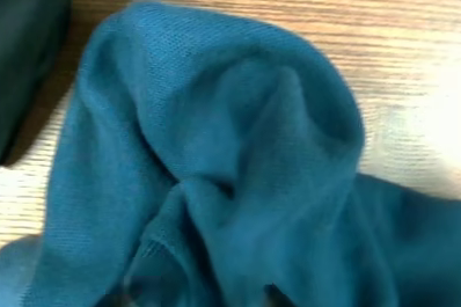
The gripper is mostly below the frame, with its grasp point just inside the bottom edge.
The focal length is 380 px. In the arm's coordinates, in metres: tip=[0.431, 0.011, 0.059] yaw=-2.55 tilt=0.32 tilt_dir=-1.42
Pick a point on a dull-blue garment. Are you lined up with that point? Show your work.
Dull-blue garment: at (212, 203)
Spot straight below the gripper: (183, 256)
Offset right in the image: about 0.010 m
Offset up in the image: about 0.017 m
Image right, in the arm's axes = (cos(yaw), sin(yaw)) = (cos(-2.55), sin(-2.55)) = (-0.830, -0.558)
Image up, in the arm's axes = (-sin(yaw), cos(yaw)) = (0.558, -0.830)
Move = offset right * image right + offset up * image up = 0.010 * (-0.830, -0.558) + 0.017 * (0.558, -0.830) = (0.001, -0.020) m
New position = tip + move = (0.431, 0.011) + (0.001, -0.020) = (0.432, -0.009) m
Length of the move = sqrt(0.001^2 + (-0.020)^2) = 0.02002 m
Lined up (within 0.02 m)? 0.02002 >= 0.02, so no
